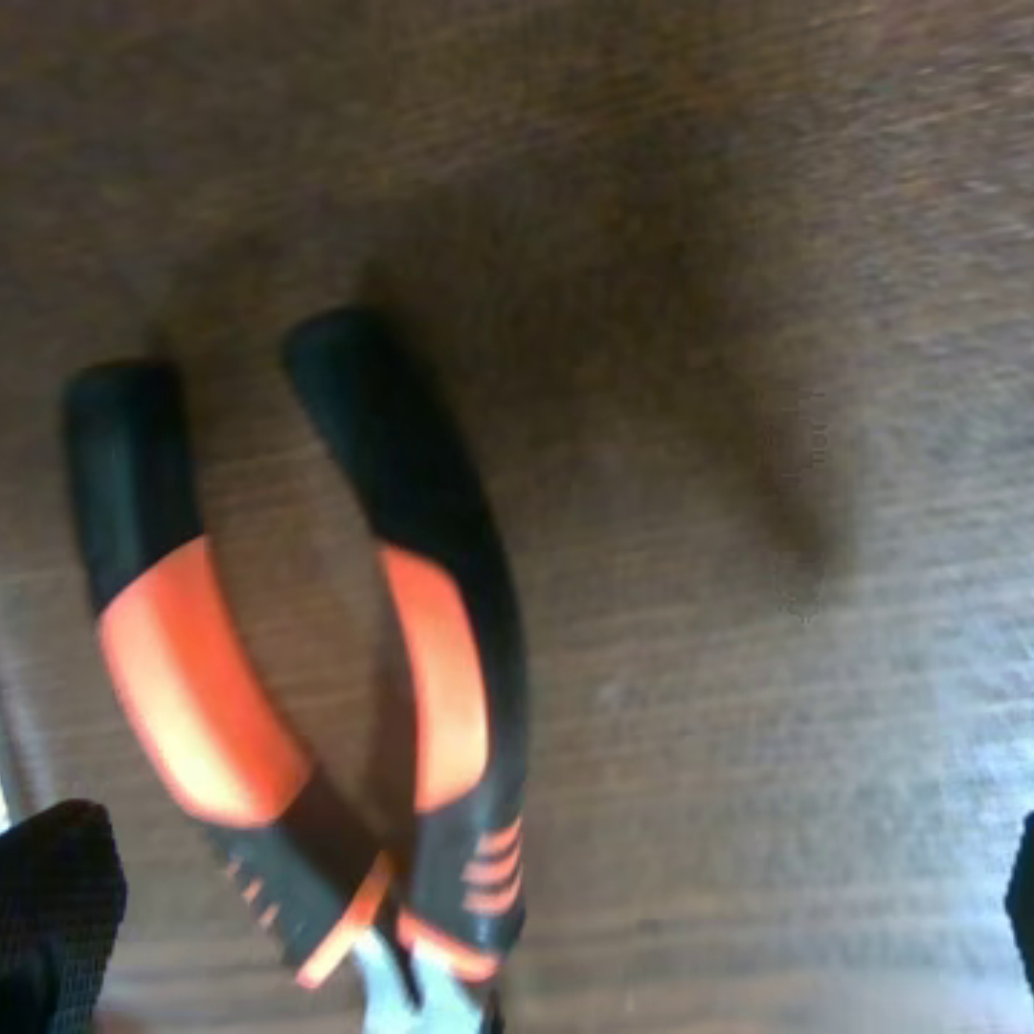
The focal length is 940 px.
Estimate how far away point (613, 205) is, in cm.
11.3
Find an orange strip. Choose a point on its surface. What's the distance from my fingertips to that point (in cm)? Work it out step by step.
Where the fingertips would meet: pixel (561, 856), depth ≈ 9.5 cm
Orange strip: pixel (222, 748), depth ≈ 12.3 cm
Ahead = object depth - fingertip depth = 12.3 - 9.5 = 2.8 cm
Right of the fingertips ≈ -4.5 cm
Down from the fingertips ≈ -0.4 cm
Total distance = sqrt(ahead^2 + right^2 + down^2) = sqrt(2.8^2 + (-4.5)^2 + (-0.4)^2) = 5.3 cm
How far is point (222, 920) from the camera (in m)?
0.152
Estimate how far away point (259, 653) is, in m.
0.136
